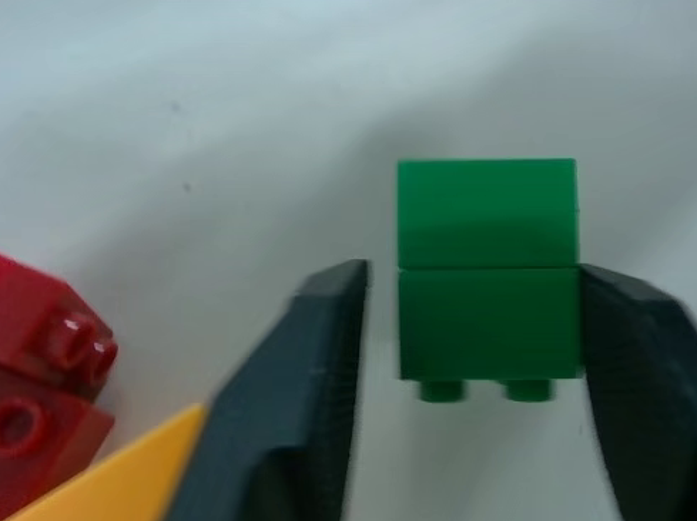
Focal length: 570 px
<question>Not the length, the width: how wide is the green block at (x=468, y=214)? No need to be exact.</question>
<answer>2 centimeters.</answer>
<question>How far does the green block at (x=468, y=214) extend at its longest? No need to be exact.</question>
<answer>3 centimeters.</answer>
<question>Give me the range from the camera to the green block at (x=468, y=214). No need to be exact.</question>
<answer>10 centimeters.</answer>
